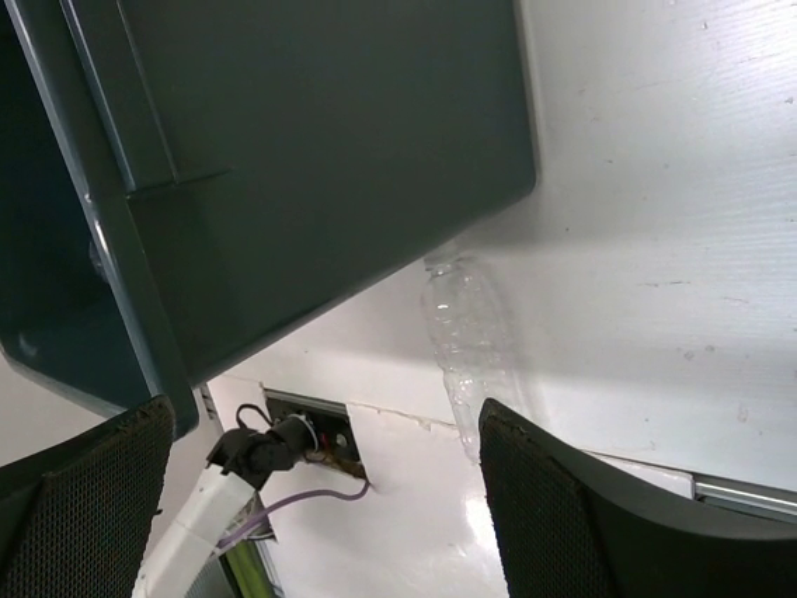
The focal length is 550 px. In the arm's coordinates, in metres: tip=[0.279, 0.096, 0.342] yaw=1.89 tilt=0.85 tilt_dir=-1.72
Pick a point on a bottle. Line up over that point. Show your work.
Bottle: at (467, 326)
Where the gripper would land: (708, 185)
Offset right in the picture: about -0.146 m
Offset up in the picture: about -0.152 m
Picture right, in the arm's axes = (cos(yaw), sin(yaw)) = (cos(1.89), sin(1.89)) = (-0.314, 0.949)
Picture up, in the arm's axes = (-sin(yaw), cos(yaw)) = (-0.949, -0.314)
Move = offset right * picture right + offset up * picture up = -0.146 * (-0.314, 0.949) + (-0.152) * (-0.949, -0.314) = (0.190, -0.091) m
Goal = tip + move = (0.279, 0.096) + (0.190, -0.091) = (0.469, 0.005) m
Distance to move = sqrt(0.190^2 + (-0.091)^2) = 0.211 m
Lined up before the move (within 0.02 m)? 0.211 >= 0.02, so no
